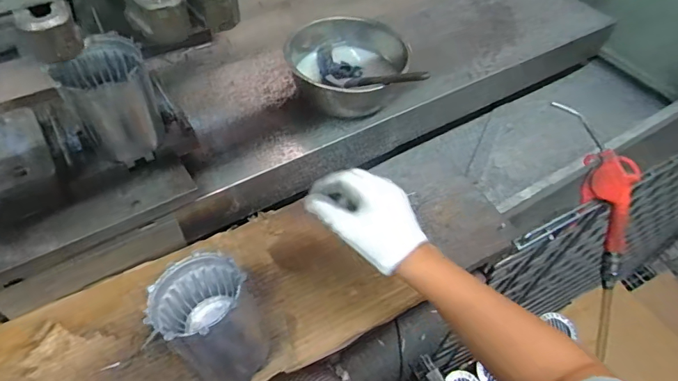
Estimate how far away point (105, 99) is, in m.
0.471
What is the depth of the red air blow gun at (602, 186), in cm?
58.8
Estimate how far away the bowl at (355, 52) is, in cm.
70.0
